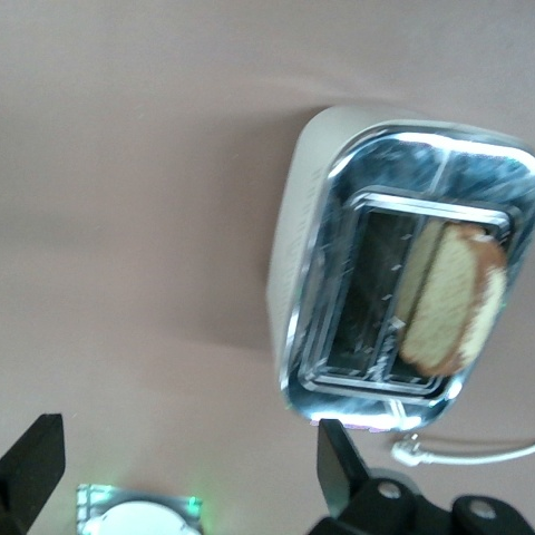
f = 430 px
> In the real world, how long is the bread at (451, 290) in mm?
106
> 100 millimeters of clearance, enough for the bread at (451, 290)? (Y/N)
Y.
